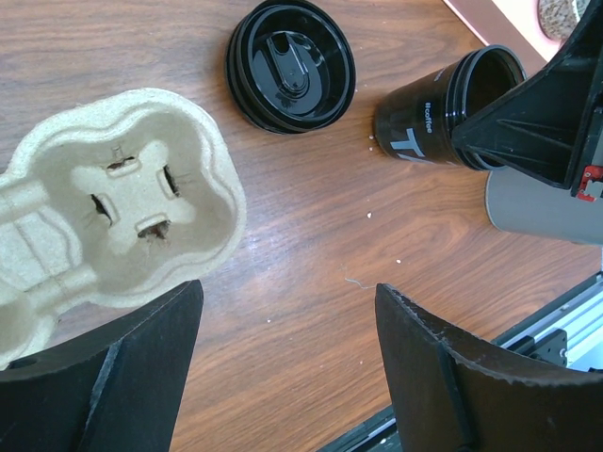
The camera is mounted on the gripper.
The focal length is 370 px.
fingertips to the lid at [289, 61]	18.4cm.
